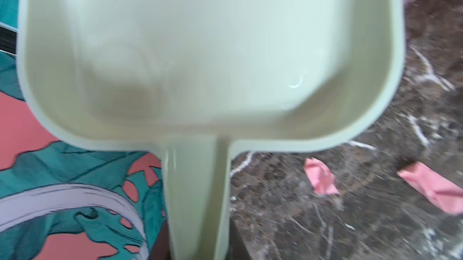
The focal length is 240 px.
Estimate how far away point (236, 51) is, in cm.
9.1
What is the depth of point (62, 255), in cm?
36.6
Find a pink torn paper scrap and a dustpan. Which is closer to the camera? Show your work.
Pink torn paper scrap: at (444, 194), depth ≈ 28.6 cm
Dustpan: at (222, 15), depth ≈ 9.2 cm
Comparison: 9.2 < 28.6
Closer to the camera: dustpan
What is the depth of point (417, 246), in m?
0.296
